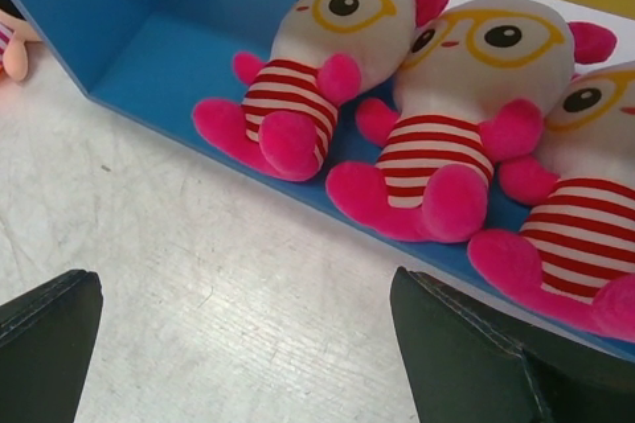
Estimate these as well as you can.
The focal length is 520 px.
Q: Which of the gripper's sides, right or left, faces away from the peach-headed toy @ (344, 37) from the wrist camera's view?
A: left
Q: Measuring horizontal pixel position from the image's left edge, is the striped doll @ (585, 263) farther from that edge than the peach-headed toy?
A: yes
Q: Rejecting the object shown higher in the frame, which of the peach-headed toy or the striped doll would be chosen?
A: the striped doll
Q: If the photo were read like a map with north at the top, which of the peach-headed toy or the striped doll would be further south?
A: the striped doll
